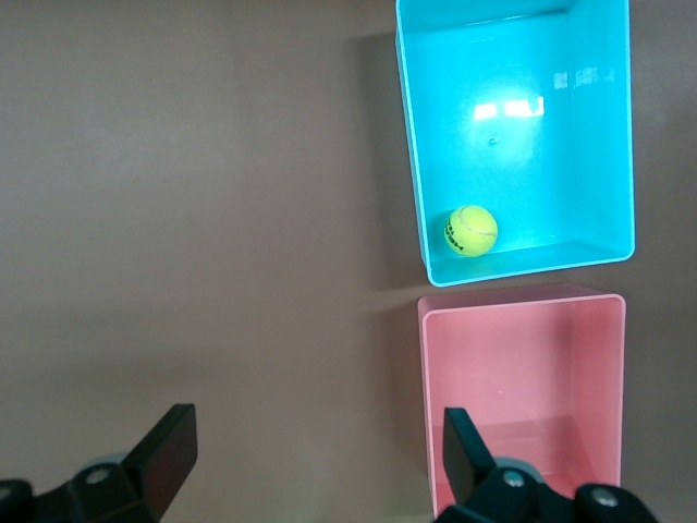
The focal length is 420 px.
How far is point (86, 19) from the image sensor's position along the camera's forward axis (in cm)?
53.1

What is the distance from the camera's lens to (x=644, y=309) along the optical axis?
1.953 ft

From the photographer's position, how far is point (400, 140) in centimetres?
55.7

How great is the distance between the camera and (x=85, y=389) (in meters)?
0.617

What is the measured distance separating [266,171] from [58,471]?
55.9 cm

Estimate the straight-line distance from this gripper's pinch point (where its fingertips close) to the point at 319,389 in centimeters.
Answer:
47.1

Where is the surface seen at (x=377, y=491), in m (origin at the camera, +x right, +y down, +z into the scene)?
(0.040, 0.352, 0.645)

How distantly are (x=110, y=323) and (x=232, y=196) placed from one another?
257 millimetres

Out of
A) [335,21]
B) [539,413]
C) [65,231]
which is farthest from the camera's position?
[539,413]

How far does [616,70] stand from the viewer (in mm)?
460

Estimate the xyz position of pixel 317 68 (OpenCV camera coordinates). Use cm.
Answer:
(-4.4, -25.2, 54.1)

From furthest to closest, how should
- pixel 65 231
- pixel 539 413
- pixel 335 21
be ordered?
1. pixel 539 413
2. pixel 65 231
3. pixel 335 21

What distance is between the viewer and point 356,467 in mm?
638

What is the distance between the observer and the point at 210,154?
560 millimetres

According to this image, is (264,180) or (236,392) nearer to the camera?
(264,180)

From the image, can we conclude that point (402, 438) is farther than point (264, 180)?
Yes

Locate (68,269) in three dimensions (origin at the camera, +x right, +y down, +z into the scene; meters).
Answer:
(-0.398, 0.009, 0.587)

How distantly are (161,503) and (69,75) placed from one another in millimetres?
611

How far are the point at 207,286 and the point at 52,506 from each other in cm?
50.6

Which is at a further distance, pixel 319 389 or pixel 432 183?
pixel 319 389

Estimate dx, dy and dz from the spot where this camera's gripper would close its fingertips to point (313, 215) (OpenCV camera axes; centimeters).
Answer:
(-4.1, -12.5, 41.0)

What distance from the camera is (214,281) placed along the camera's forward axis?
1.933ft

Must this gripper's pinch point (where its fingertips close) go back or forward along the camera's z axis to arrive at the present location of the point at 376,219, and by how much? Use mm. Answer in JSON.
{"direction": "forward", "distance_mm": 411}

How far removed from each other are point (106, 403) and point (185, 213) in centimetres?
31.4

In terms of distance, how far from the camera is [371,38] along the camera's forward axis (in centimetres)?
53.5

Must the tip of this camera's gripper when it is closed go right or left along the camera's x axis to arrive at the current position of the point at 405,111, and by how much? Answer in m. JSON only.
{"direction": "right", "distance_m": 0.075}

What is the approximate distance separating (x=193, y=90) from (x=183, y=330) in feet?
1.075
